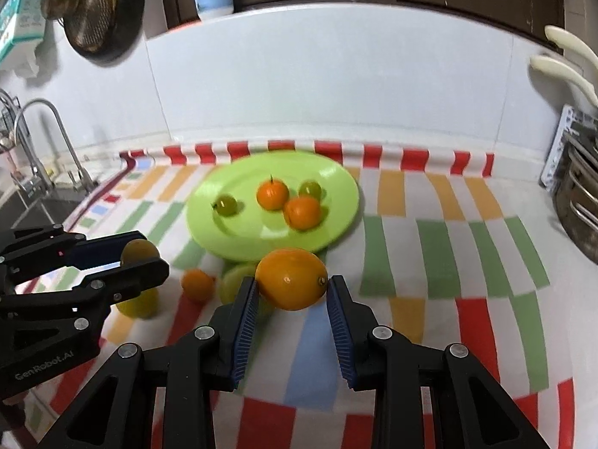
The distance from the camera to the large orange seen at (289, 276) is 11.2 cm.
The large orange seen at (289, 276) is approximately 3.3 cm in width.
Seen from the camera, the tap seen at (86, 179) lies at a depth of 44.7 cm.
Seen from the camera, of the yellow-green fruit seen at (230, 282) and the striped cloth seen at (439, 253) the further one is the striped cloth.
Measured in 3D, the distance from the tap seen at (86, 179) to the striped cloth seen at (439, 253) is 65.7 cm.
